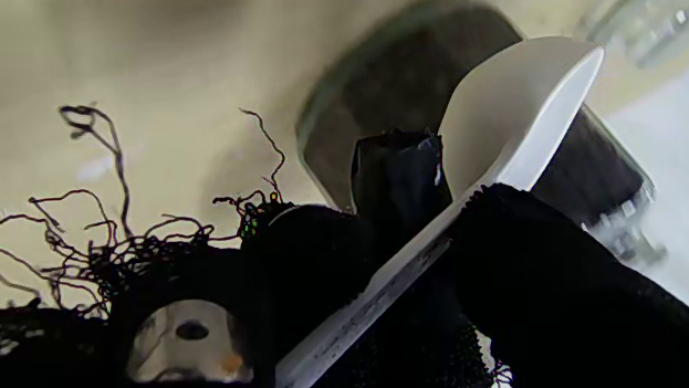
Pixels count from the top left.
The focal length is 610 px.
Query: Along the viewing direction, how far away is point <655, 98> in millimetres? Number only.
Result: 905
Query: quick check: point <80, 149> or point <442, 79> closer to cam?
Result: point <80, 149>
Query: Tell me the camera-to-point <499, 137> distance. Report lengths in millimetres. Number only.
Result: 125
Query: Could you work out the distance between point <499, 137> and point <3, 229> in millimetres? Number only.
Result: 185
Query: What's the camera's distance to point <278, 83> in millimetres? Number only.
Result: 245
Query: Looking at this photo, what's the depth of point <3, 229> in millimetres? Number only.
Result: 217
